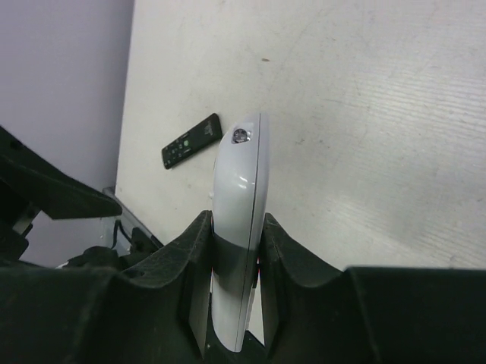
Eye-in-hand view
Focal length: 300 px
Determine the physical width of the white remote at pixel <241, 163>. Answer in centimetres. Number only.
1.8
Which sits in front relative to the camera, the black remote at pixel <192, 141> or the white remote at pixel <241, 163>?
white remote
